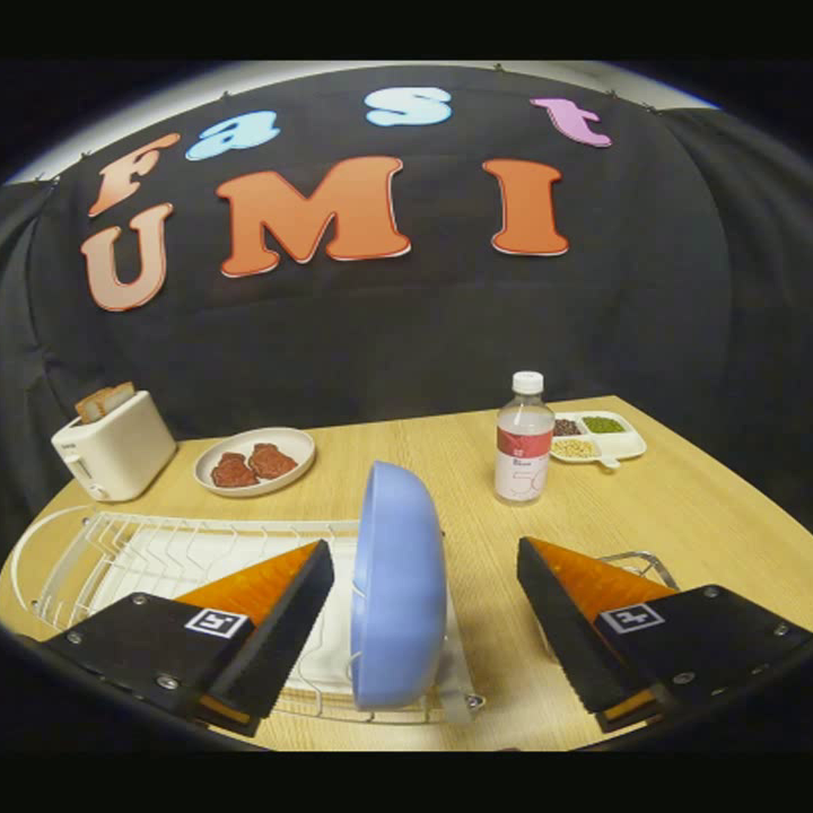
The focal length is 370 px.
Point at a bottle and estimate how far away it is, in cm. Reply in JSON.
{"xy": [523, 444], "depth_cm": 36.4}
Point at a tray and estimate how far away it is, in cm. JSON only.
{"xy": [601, 437], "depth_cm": 49.7}
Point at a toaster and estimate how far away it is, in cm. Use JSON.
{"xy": [114, 449], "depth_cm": 43.9}
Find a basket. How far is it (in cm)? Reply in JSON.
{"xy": [641, 561], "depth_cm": 27.9}
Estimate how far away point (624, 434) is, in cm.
49.6
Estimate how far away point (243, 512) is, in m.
0.44
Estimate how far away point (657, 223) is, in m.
0.51
